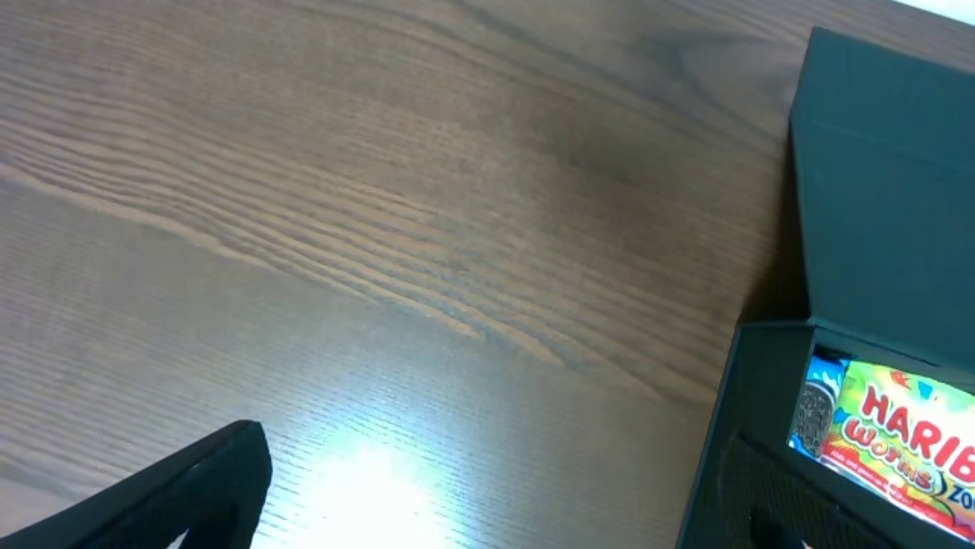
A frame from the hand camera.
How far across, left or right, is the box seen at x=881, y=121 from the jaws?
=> Estimate: 11.8 inches to the right.
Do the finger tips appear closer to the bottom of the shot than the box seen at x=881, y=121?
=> Yes.
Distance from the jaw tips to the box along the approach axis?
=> Approx. 12.6 inches.
